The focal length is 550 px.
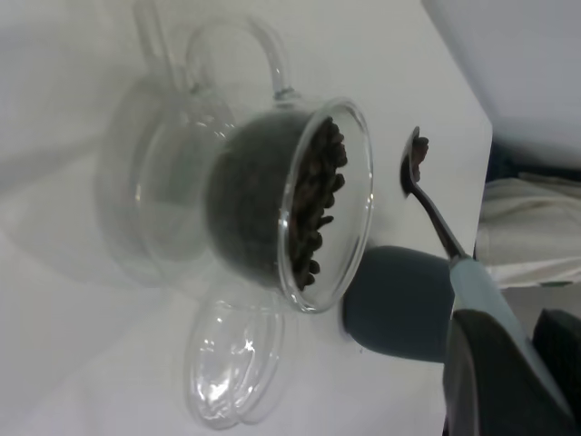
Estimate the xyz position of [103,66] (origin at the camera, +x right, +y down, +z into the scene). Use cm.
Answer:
(-7.6, -6.2, 22.1)

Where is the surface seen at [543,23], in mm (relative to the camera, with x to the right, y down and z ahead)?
(265, -217, 603)

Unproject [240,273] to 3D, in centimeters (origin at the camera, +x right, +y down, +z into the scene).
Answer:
(-2.4, 2.1, 23.7)

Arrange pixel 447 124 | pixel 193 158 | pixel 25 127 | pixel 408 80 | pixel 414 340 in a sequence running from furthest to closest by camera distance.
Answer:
pixel 447 124, pixel 408 80, pixel 414 340, pixel 193 158, pixel 25 127

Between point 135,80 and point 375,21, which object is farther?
point 375,21

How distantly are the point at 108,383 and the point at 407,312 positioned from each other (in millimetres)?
246

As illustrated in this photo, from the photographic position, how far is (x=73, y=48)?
20.7 cm

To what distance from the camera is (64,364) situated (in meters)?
0.227

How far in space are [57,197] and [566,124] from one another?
0.914 meters

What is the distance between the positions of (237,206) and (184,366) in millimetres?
121

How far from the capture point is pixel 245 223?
21.3cm

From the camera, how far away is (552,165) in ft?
4.016

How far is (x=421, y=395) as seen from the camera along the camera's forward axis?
81.0cm

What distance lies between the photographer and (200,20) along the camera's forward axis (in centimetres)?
26.6

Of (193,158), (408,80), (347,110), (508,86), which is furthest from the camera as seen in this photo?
(508,86)

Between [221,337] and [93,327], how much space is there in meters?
0.097

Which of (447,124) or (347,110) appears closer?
(347,110)

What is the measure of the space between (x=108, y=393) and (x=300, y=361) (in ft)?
0.633

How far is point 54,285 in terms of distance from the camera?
0.711 feet

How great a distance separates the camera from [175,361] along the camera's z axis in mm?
288

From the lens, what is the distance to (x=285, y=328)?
1.283 ft

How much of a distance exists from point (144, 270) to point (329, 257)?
86 mm
